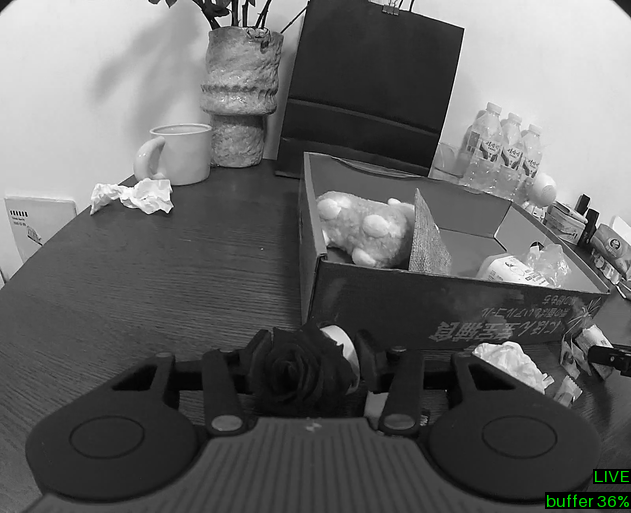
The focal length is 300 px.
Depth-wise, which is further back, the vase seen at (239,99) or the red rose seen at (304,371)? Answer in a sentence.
The vase is the more distant one.
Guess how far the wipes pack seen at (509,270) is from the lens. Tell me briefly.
Estimated at 23.9cm.
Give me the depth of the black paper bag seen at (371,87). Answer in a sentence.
It's 39.2cm away.
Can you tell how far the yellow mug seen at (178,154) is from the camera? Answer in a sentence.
The depth is 35.0cm.
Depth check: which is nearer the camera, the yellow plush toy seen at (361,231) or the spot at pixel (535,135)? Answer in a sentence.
The yellow plush toy seen at (361,231) is closer.
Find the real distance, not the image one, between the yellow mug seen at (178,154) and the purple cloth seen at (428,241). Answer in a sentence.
That's roughly 33.0cm.
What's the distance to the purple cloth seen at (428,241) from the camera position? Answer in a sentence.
That's 23.6cm.
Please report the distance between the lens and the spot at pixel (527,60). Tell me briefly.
40.1cm.
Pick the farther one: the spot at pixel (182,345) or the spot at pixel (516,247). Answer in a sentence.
The spot at pixel (516,247), it's more distant.
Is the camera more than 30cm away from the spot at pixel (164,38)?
yep
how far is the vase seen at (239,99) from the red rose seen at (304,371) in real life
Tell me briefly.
Around 41.6cm.
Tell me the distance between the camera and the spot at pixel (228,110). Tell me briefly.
39.5cm or so.
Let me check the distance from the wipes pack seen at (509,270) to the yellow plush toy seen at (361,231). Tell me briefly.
Looks like 15.2cm.
